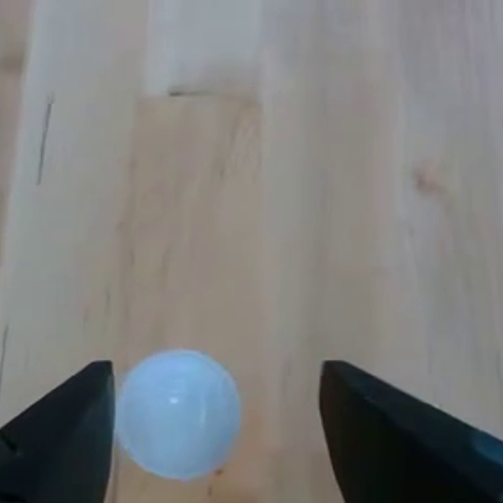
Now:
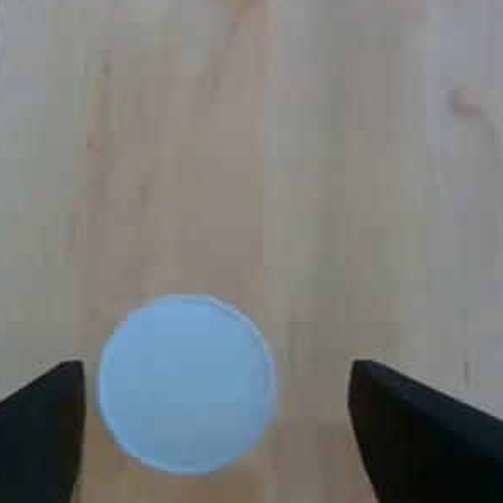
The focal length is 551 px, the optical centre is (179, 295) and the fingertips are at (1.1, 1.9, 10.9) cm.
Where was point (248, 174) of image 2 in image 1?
[248, 245]
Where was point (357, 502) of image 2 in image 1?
out of view
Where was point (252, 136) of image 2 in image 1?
[251, 215]
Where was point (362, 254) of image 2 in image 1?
[343, 306]
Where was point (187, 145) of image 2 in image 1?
[199, 224]
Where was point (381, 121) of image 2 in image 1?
[358, 198]
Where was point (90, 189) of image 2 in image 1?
[121, 263]
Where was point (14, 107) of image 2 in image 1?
[61, 200]
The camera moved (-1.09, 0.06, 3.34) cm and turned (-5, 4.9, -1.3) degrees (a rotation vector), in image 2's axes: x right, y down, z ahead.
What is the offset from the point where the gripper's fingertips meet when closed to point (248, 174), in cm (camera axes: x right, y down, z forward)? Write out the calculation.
Match in image 1: (248, 245)
Lens distortion: small
Without the rotation = (248, 245) rotated by (5, -4.9, 1.3) degrees = (203, 198)
Parallax in x = 203 - 248 = -45 px
Pixels from centre = 203 - 179 = 24 px
Depth = (focal length × move right - pixels from centre × move ahead) / parallax = (551 × (-1.09) - 24 × 3.34) / (-45) = (-600.59 - 80.16) / (-45) = -680.75 / (-45) = 15.1 cm
Right of the camera = (x - centre x) × depth / focal length = (248 - 179) × 15.1 / 551 = 1.9 cm
Down from the camera = (y - centre y) × depth / focal length = (174 - 295) × 15.1 / 551 = -3.3 cm
Offset = (right, down, depth) - fingertips = (1.9, -3.3, 15.1) - (1.1, 1.9, 10.9) = (0.8, -5.2, 4.2) cm
Between the fingers? no
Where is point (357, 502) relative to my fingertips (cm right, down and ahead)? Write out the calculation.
Match in image 1: out of view, so can't triangulate
Depth by eye ≈ 13.3 cm
Right of the camera = (x - centre x) × depth / focal length = (357 - 179) × 13.3 / 551 = 4.3 cm
Down from the camera = (y - centre y) × depth / focal length = (502 - 295) × 13.3 / 551 = 5.0 cm
Offset = (right, down, depth) - fingertips = (4.3, 5.0, 13.3) - (1.1, 1.9, 10.9) = (3.2, 3.1, 2.4) cm
Between the fingers? no
